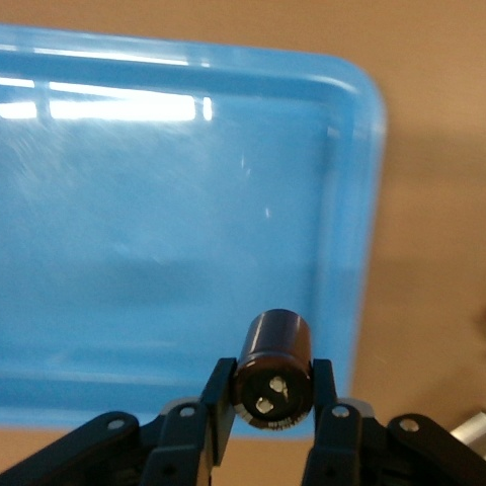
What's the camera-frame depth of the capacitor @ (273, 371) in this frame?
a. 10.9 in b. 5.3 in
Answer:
b. 5.3 in
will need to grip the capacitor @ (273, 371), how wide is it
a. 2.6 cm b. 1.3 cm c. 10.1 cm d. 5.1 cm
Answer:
a. 2.6 cm
